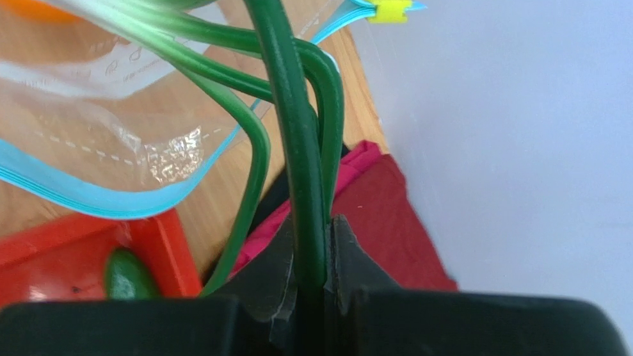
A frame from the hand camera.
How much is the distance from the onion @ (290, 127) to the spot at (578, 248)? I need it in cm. 36.9 centimeters
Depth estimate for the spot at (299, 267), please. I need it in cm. 8.7 centimeters
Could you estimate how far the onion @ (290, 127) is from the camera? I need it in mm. 79 millimeters
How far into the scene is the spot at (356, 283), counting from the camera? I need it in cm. 8.4 centimeters
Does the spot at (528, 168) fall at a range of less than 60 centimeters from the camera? yes
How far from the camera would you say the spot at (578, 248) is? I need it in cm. 35.7 centimeters
